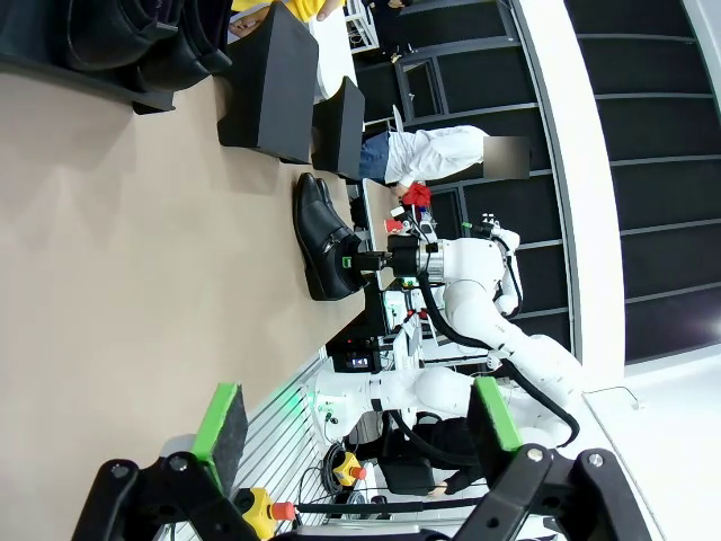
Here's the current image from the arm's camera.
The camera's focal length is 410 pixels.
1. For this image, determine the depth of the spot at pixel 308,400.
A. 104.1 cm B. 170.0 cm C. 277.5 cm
A.
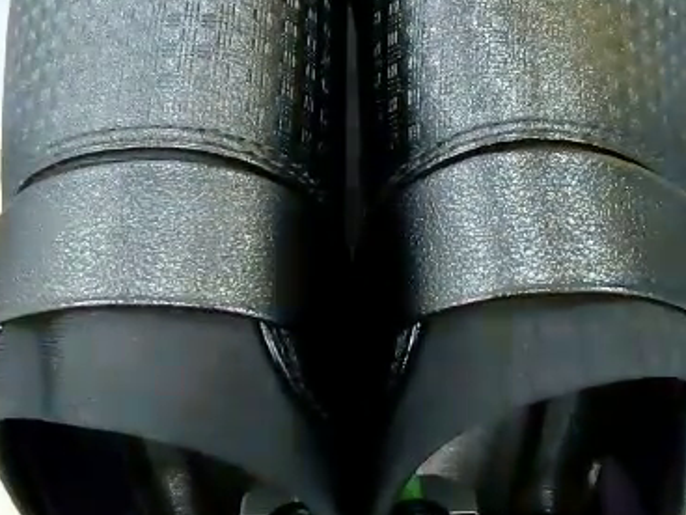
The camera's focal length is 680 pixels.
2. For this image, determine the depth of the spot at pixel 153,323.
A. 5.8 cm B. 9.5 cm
B.
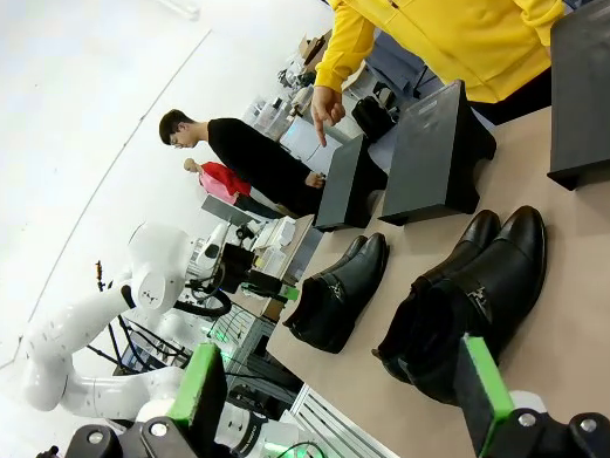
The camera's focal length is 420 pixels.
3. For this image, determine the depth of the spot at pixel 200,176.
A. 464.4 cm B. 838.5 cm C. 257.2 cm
A.
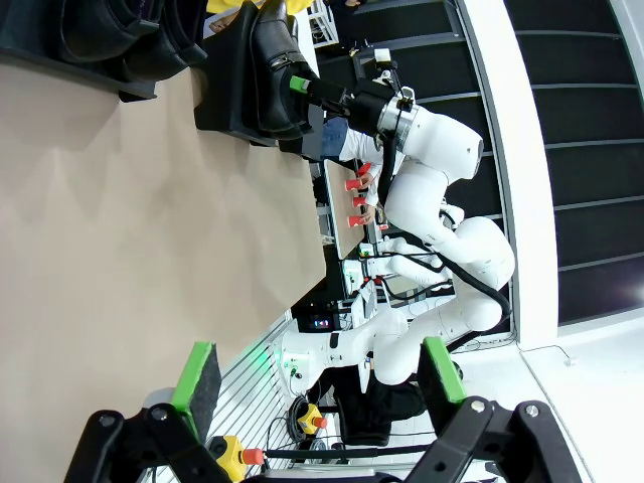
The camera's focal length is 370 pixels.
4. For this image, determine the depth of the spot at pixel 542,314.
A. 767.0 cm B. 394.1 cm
B.
